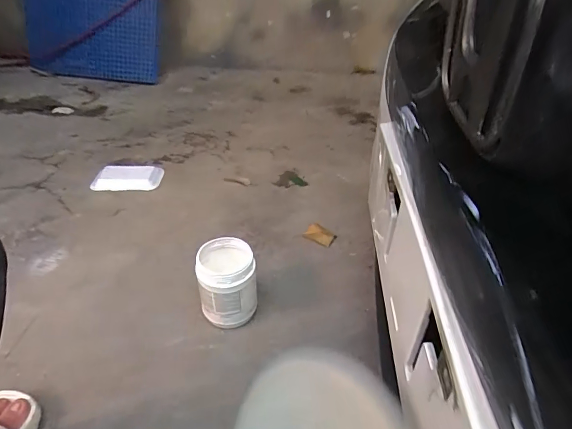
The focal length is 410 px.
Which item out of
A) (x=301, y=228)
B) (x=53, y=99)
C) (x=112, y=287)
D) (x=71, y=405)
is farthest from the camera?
(x=53, y=99)

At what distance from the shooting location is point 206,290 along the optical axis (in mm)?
652

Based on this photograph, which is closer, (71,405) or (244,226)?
(71,405)

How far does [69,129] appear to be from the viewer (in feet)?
3.839

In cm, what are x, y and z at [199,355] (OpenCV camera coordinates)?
(-14.2, 23.2, 66.7)

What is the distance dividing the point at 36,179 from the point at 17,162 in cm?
10.3

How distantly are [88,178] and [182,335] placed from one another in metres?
0.535

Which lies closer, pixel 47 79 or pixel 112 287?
pixel 112 287

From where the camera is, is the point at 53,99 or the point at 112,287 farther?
the point at 53,99

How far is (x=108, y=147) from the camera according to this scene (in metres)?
1.146

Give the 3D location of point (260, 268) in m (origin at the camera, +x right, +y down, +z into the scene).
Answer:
(-0.051, 0.108, 0.808)

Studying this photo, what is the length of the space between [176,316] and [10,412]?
27.1 cm

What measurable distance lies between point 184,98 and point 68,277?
865mm

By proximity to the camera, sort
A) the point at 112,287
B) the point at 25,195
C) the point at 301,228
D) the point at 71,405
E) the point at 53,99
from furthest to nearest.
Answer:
the point at 53,99, the point at 25,195, the point at 301,228, the point at 112,287, the point at 71,405

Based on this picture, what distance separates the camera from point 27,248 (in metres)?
0.829

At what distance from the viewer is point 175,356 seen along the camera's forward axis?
671 millimetres

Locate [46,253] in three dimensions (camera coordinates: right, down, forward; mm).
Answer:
(-483, 79, 820)

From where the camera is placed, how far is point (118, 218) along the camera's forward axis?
3.049 ft

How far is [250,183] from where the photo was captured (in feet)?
3.652

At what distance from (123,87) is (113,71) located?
0.495 feet

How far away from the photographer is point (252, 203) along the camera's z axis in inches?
40.44

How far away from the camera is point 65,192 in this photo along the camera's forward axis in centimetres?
99.4

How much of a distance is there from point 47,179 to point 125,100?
425 millimetres
